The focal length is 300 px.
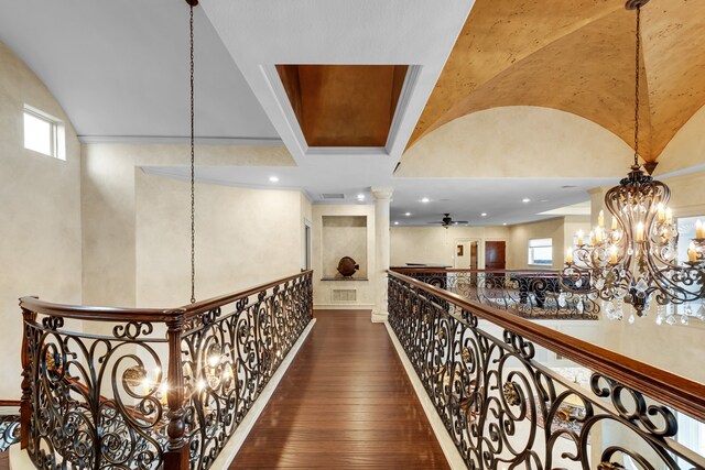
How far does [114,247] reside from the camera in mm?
4422

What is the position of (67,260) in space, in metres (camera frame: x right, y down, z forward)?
(-3.97, 0.35, 4.14)

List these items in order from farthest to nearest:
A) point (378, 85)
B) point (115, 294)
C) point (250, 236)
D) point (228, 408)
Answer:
point (250, 236), point (115, 294), point (378, 85), point (228, 408)

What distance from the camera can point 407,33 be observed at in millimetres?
1643

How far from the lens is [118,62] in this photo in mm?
3396

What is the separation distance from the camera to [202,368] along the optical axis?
71.9 inches

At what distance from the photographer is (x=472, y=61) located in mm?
2885

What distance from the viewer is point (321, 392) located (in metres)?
2.87

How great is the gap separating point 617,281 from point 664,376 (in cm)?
286

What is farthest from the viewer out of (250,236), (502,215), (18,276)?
(502,215)

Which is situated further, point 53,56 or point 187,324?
point 53,56

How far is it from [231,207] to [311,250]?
229 cm

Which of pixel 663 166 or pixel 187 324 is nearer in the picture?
pixel 187 324

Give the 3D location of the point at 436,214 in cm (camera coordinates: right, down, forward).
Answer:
(269, -67, 948)

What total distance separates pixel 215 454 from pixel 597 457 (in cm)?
612

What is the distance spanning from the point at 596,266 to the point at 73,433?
464cm

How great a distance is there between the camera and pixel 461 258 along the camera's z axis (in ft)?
43.7

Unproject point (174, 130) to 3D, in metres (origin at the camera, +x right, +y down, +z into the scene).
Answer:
(-2.53, -1.49, 4.21)

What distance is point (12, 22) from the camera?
3.16 metres

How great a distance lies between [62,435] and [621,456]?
7.44 metres

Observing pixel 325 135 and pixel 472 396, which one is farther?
pixel 325 135

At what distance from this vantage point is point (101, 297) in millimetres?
4355

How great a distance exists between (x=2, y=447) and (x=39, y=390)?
1.66 m
